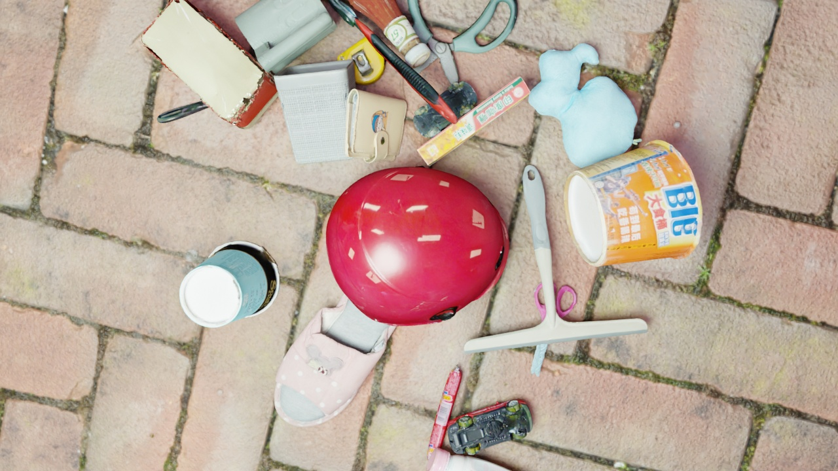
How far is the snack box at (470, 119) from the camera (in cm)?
77.6
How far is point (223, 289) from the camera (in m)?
0.737
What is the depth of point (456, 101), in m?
0.781
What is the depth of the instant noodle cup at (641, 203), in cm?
73.5
